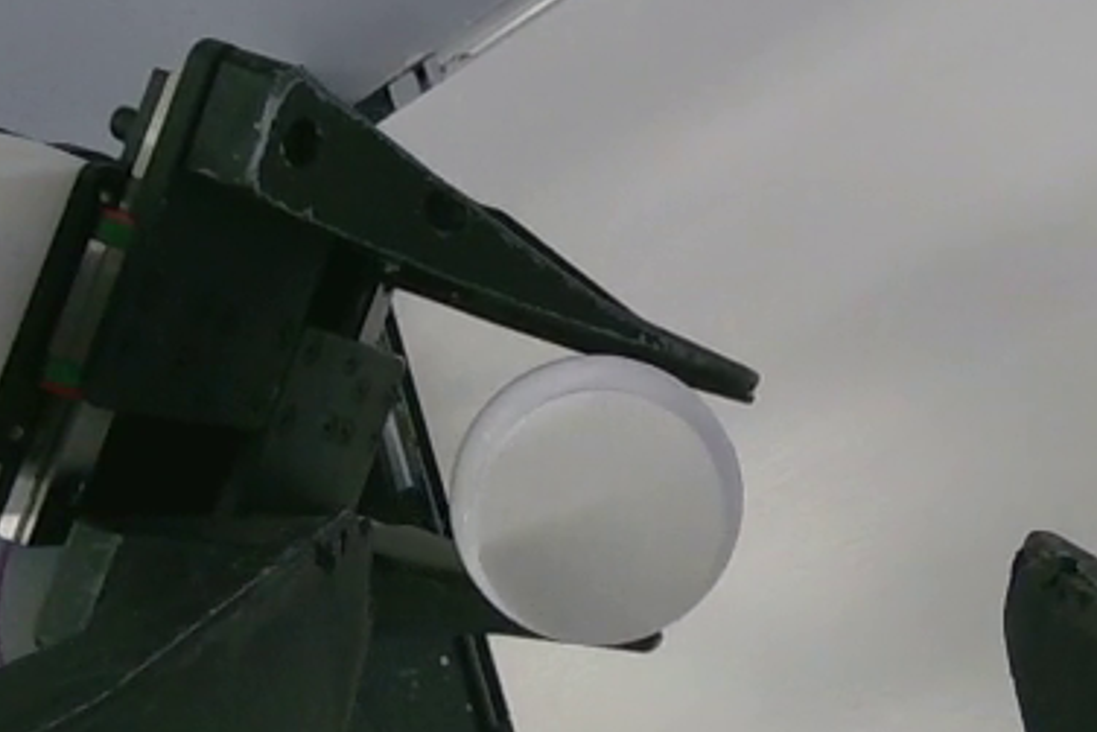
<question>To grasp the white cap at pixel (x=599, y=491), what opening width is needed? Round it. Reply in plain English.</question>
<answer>The physical width of the white cap at pixel (x=599, y=491) comes out to 0.04 meters.</answer>
